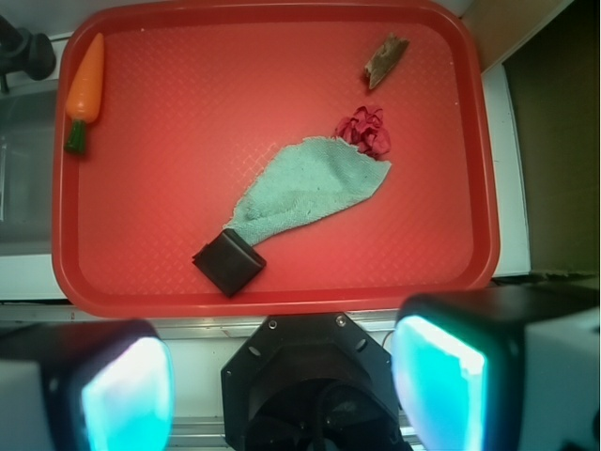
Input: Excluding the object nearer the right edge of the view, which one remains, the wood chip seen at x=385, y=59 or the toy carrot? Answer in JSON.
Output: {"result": "the toy carrot"}
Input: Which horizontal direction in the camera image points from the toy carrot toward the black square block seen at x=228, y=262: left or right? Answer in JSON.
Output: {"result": "right"}
